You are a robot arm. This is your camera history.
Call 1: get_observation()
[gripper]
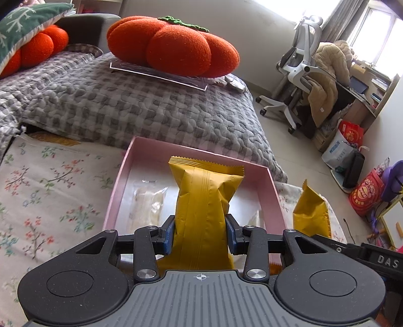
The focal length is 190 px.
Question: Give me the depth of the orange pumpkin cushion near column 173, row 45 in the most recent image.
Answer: 0.307m

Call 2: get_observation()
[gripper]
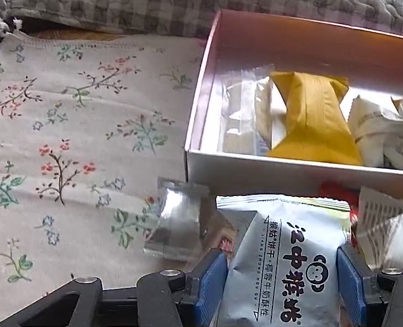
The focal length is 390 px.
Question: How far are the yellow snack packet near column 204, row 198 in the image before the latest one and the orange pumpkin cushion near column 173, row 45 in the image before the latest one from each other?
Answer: 0.329m

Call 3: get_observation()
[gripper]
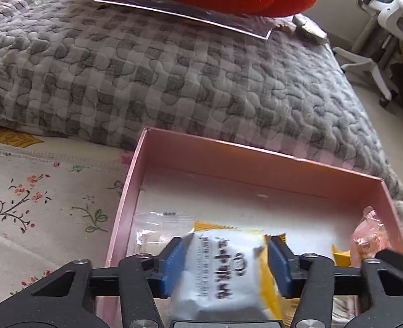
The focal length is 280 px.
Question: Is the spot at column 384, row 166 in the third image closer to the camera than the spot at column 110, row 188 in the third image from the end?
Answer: no

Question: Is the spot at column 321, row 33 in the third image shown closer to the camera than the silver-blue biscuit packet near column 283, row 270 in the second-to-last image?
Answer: no

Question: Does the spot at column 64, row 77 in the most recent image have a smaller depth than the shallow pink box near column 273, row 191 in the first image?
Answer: yes

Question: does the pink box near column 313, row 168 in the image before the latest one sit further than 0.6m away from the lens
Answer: no

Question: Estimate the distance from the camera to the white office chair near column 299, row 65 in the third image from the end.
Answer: 1.222m

